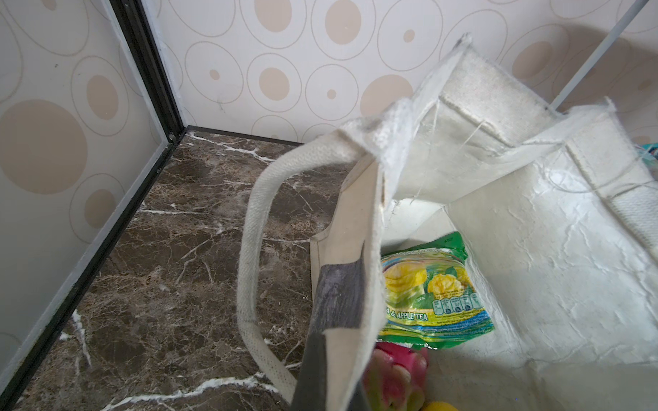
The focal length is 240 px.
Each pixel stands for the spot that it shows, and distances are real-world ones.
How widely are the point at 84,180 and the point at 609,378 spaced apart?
615 mm

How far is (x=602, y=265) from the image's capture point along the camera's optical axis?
193mm

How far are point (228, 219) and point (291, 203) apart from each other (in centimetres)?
10.5

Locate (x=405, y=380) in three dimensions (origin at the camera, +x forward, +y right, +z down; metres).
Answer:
(0.210, 0.067, 0.142)

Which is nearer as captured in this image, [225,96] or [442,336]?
[442,336]

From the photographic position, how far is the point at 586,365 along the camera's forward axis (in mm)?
204

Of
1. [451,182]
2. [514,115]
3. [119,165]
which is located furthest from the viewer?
[119,165]

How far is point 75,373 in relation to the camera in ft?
0.819

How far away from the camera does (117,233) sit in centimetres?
34.8

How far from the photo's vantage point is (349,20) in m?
0.397

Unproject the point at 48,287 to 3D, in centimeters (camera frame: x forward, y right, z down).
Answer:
(31.2, -36.4, 10.0)

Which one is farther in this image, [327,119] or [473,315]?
[327,119]

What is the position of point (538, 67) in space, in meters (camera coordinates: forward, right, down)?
(0.439, 0.370, -0.228)

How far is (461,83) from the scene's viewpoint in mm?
139

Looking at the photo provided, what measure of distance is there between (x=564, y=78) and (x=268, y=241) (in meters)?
0.591

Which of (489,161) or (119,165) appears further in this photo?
(119,165)

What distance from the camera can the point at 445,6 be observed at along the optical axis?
381 mm

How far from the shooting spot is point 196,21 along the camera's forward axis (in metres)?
0.401

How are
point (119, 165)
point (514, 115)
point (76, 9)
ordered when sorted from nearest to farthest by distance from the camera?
point (514, 115)
point (76, 9)
point (119, 165)

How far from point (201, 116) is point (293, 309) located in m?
0.430

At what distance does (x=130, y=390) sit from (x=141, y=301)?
88mm

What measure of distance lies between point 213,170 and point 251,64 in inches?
7.57

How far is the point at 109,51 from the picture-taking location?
1.217 feet
